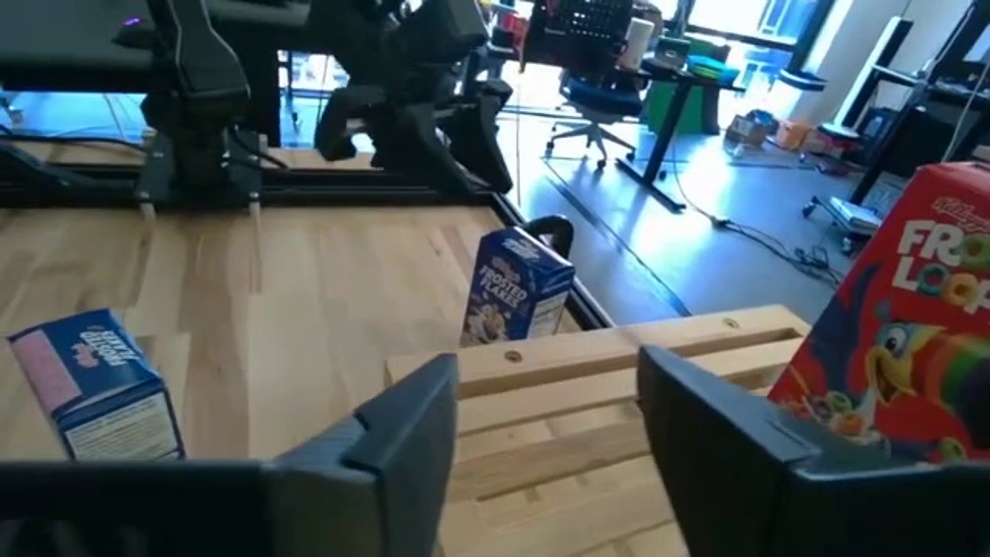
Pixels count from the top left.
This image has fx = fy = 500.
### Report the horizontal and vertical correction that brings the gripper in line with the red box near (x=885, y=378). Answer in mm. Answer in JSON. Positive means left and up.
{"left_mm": -127, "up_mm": -41}

